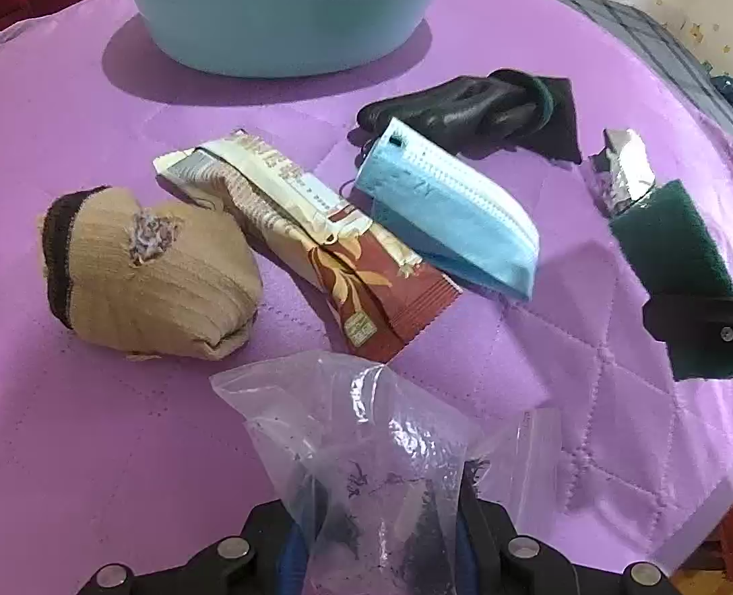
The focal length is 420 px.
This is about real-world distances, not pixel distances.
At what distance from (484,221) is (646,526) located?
0.173 metres

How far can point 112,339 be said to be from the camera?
140mm

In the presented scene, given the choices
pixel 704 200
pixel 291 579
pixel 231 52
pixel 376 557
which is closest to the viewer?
pixel 291 579

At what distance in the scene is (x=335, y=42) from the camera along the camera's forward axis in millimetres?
216

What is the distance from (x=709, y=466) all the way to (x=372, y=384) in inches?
8.90

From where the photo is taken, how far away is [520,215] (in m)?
0.180

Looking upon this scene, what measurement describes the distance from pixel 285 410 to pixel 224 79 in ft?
0.805

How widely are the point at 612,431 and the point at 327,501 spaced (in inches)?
6.18

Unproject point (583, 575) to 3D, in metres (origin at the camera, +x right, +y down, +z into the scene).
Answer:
(0.045, 0.055, 0.062)

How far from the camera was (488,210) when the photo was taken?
172 mm

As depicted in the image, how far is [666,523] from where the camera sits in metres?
0.152

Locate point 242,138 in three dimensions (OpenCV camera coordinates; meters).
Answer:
(-0.058, -0.077, 0.181)

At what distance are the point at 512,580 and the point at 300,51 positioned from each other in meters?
0.266

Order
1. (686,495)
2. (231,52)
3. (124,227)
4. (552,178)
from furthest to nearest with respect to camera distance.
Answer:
(552,178) > (231,52) > (686,495) > (124,227)

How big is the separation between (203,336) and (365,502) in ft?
0.257

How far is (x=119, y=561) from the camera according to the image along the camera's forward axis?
0.115 metres

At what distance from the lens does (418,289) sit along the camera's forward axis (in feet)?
0.538

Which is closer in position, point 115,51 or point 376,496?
point 376,496

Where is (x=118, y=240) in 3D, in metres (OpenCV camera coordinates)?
(-0.088, -0.023, 0.129)

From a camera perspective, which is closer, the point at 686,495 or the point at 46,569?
the point at 46,569

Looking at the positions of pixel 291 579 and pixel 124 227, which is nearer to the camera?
pixel 291 579

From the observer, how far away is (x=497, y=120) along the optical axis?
209mm

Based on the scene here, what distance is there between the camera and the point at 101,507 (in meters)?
0.124
